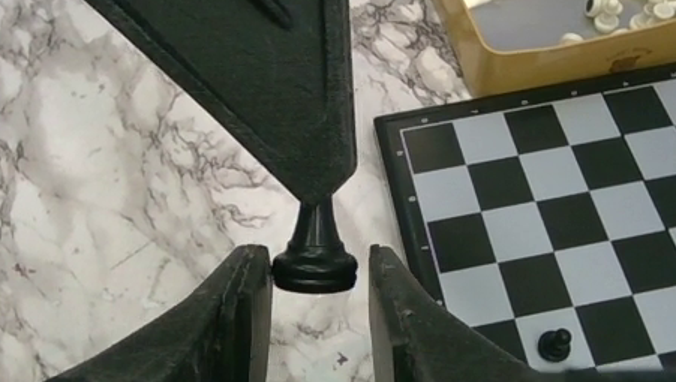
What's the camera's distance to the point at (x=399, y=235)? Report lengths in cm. 38.3 centimeters or so.
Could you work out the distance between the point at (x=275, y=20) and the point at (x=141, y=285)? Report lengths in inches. 11.3 inches or so.
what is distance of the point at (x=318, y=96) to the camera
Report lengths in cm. About 13.0 centimeters.
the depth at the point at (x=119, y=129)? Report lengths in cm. 43.6 centimeters.
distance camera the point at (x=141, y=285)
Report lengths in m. Maybe 0.381 meters.
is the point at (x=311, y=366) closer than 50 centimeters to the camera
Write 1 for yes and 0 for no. 1
